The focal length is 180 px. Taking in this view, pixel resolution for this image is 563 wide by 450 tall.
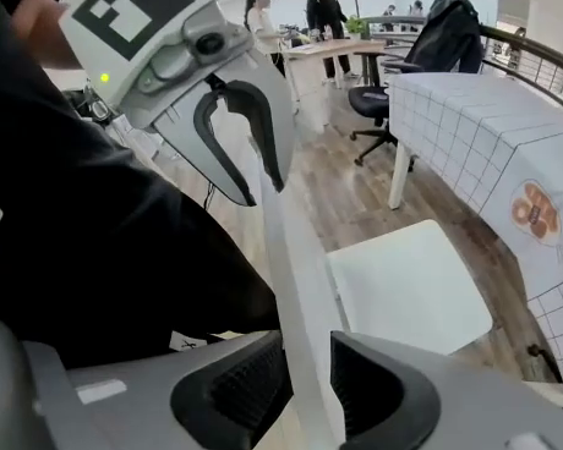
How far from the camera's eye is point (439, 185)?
103.4 centimetres

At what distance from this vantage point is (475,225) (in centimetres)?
79.4

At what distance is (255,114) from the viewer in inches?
5.56

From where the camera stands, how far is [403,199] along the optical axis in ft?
3.467

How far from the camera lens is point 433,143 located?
18.70 inches

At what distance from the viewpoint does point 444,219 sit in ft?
2.901

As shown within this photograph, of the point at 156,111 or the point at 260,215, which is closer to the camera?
the point at 156,111

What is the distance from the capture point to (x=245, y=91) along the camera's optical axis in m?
0.119

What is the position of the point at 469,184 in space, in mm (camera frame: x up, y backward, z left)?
(133, -377, -542)

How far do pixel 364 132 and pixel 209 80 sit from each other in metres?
1.799

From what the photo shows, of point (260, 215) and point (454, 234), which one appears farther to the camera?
point (260, 215)

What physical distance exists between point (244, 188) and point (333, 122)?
2.159 meters

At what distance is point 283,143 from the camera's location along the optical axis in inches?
5.46

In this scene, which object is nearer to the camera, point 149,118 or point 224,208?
point 149,118

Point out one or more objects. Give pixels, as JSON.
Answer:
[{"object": "panel", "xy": [288, 241]}]

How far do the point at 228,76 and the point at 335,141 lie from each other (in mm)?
1777

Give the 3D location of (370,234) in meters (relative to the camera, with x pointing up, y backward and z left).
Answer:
(-0.050, -1.001, -0.517)

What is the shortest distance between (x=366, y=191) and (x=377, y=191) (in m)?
0.077
